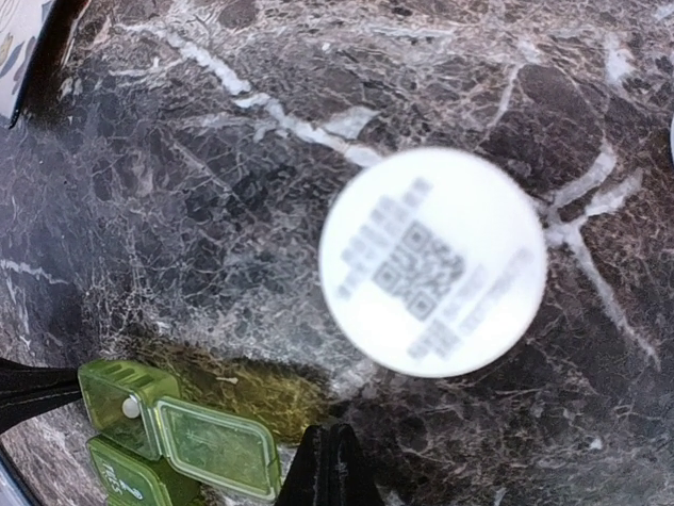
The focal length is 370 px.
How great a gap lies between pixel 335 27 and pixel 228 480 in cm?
13.4

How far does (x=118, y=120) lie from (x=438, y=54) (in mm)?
119

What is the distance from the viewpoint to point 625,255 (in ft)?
0.23

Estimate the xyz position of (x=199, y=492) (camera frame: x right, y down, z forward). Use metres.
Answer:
(-0.053, 0.094, 0.115)

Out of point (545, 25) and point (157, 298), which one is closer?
point (545, 25)

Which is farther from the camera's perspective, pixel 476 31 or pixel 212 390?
pixel 212 390

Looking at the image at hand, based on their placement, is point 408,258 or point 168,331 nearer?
point 408,258

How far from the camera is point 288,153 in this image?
0.318ft

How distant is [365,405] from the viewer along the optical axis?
0.09 m

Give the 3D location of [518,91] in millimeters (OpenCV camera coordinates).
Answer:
(44, -39, 76)

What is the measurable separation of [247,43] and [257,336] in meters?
0.09

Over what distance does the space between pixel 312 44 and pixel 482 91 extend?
0.161ft

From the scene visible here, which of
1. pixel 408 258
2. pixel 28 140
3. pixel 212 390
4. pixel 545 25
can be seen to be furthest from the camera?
pixel 28 140

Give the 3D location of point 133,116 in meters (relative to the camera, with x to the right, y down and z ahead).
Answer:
(-0.077, -0.052, 0.118)

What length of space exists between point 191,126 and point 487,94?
0.09 m

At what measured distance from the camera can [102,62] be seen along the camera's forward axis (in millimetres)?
126

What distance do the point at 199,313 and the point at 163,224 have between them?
0.108 feet

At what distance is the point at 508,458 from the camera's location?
80 millimetres

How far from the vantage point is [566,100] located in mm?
72

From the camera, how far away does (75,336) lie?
0.14 metres

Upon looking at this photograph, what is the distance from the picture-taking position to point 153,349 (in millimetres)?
119

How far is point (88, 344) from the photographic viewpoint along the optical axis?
134mm

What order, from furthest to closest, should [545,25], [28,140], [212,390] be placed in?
[28,140] → [212,390] → [545,25]
